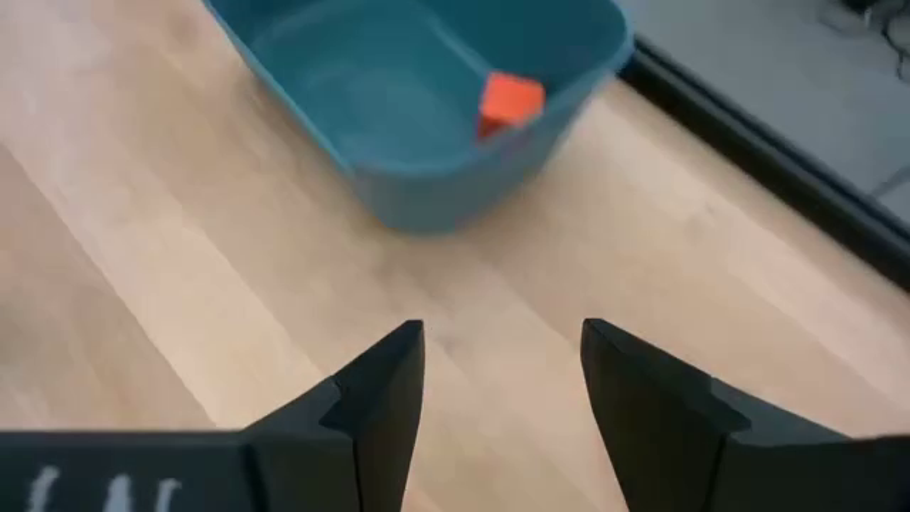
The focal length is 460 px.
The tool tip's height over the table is 105 mm.
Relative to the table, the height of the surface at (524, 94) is 33 mm.
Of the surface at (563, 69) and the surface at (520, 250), the surface at (520, 250) is lower.
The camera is 211 mm above the table.
